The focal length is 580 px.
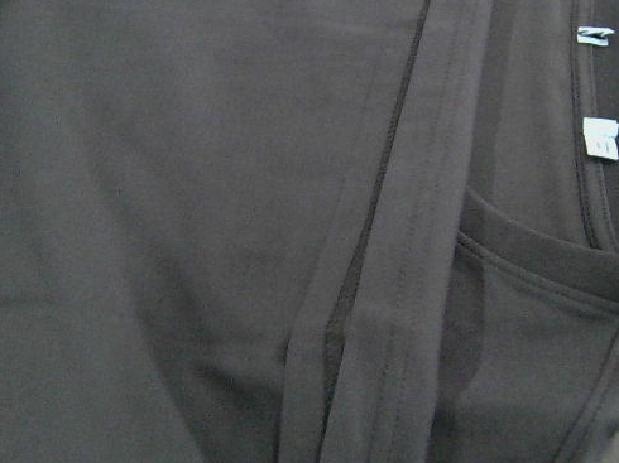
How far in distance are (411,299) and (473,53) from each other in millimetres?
118

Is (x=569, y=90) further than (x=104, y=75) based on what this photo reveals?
No

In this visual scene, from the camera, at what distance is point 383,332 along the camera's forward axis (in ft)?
0.680

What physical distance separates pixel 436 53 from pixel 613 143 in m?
0.084

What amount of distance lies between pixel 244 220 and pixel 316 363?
0.214ft

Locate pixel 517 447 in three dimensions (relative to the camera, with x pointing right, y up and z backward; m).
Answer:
(0.066, -0.069, -0.185)

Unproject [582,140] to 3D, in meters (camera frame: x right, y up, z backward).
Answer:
(0.109, 0.036, -0.226)

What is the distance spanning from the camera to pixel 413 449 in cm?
19.0

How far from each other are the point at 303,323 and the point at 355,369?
0.025m

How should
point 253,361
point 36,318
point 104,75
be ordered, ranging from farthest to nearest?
point 104,75 > point 36,318 > point 253,361

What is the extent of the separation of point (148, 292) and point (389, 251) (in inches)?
3.67

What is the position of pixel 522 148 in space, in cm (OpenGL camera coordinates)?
(8.6, 3.4, -22.9)

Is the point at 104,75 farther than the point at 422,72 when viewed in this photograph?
Yes

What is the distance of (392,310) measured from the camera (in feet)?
0.688

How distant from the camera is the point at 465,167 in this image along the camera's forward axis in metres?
0.230

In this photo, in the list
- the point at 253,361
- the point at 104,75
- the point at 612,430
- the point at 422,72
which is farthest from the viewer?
the point at 104,75

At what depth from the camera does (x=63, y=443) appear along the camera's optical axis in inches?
8.26

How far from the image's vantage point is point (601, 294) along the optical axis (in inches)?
7.85

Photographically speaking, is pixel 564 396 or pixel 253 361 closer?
pixel 564 396

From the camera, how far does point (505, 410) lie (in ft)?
0.623

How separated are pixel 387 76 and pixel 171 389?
0.155 meters

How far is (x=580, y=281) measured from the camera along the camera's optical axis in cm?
20.2

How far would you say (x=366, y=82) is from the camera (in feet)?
0.837
